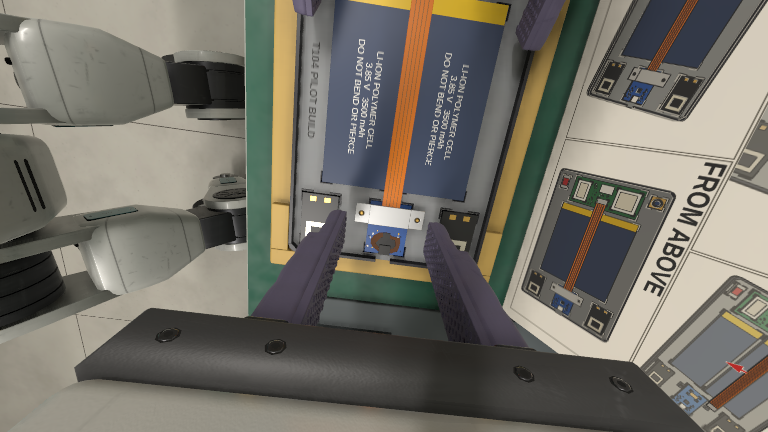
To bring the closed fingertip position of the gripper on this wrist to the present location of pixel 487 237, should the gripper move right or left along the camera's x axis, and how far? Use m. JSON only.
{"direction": "right", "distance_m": 0.083}

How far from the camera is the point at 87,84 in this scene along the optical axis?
37.9 cm

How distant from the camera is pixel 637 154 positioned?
183 millimetres

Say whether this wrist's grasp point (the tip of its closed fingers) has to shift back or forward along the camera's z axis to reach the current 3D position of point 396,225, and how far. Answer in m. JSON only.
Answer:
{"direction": "forward", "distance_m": 0.023}

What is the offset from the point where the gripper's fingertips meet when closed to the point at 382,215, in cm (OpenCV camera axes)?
(-0.3, -1.2, 2.0)

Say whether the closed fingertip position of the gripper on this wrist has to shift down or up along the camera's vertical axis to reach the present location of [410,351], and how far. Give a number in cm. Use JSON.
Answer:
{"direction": "down", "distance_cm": 2.2}

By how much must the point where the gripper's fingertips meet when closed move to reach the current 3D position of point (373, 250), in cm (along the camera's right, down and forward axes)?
(-1.0, 1.7, 3.5)

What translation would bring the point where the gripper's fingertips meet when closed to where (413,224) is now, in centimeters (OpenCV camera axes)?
(2.2, -0.5, 2.3)

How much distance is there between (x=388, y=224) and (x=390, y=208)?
1.3cm

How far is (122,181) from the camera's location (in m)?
1.018

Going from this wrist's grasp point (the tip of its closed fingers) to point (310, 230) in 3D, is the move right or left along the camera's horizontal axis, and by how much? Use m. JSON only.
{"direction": "left", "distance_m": 0.060}

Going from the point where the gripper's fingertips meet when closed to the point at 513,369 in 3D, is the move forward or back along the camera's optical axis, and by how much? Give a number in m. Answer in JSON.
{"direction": "back", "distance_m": 0.138}

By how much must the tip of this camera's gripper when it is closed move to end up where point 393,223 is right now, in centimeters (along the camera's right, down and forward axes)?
(0.6, -0.6, 2.2)

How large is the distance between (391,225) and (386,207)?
0.015m

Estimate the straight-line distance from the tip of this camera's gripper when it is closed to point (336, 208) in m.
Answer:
0.047

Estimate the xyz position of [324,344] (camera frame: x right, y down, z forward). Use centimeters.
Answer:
(-1.4, 3.1, 7.0)

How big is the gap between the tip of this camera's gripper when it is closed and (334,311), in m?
0.115

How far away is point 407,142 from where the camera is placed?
213 mm

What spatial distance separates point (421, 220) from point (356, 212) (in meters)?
0.051

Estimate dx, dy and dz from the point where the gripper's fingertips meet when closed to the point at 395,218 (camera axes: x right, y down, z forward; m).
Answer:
(0.008, -0.009, 0.021)
